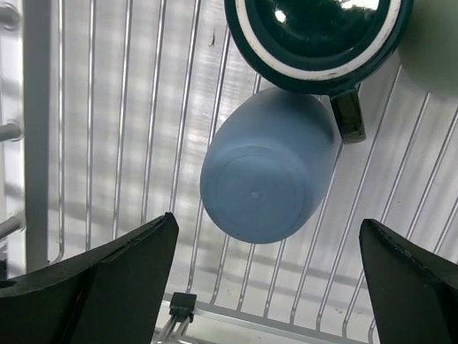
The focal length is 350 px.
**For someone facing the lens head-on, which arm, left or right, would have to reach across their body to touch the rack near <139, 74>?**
left

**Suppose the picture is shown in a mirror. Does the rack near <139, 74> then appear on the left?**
no

